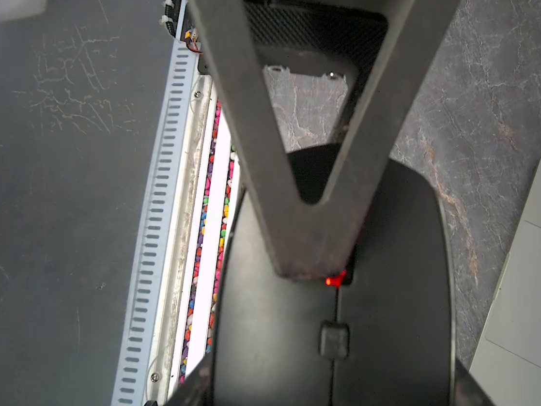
From the camera, how far is the point at (419, 136)? -> 397 mm
Give the depth of the point at (40, 137) relative to the camera. -> 528 mm
What distance separates the point at (494, 161) from the point at (178, 10)? -> 481 mm
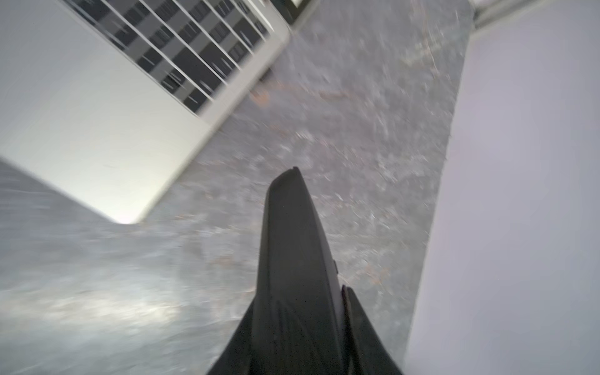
From the camera, how far is the point at (192, 146)? -> 173 mm
Give the depth of the point at (418, 146) relative to the camera. -> 316 mm
What distance separates the point at (502, 335) from the point at (111, 115)? -> 494 mm
